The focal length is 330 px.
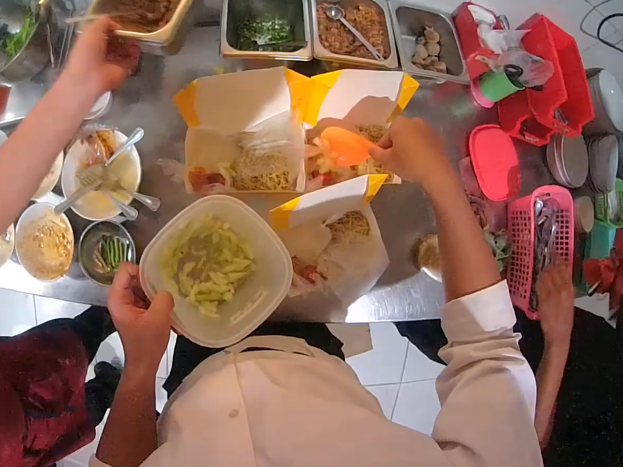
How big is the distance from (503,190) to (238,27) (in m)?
0.67

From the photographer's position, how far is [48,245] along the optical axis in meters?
0.49

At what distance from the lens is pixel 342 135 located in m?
0.53

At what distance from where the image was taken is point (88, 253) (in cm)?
50.1

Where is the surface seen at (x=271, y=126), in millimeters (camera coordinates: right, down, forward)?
(-62, -181, 528)

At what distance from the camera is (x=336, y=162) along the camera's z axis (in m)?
0.55

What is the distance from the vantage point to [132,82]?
0.54 m

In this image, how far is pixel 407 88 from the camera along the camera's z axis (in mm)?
461

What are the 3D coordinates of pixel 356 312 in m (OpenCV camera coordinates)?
(0.091, 0.150, 0.613)

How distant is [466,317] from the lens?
1.148 feet

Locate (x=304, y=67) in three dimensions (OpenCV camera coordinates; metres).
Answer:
(0.001, -0.316, 0.569)

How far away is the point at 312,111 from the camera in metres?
0.49

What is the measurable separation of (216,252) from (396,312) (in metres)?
0.38

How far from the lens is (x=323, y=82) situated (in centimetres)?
42.9
